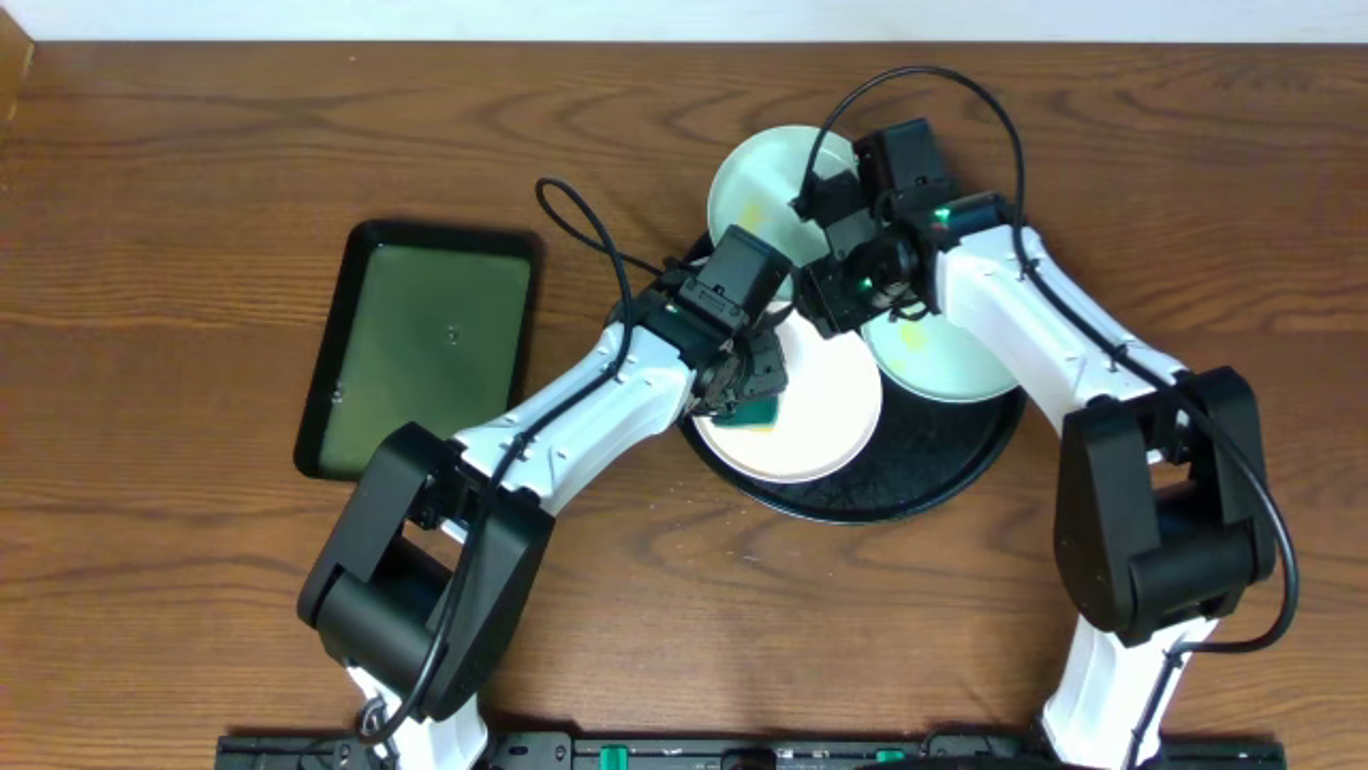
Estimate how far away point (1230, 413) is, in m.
0.48
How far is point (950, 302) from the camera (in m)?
0.64
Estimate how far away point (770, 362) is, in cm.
79.4
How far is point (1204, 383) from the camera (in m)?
0.49
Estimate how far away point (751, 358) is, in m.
0.79
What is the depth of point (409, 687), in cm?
46.8
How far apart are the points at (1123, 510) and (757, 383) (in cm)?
35.7
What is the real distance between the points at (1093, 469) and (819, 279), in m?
0.38
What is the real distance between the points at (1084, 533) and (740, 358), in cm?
31.1
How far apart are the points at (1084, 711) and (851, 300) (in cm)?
36.1
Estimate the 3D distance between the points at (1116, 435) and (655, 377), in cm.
25.4
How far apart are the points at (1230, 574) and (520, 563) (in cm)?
35.8
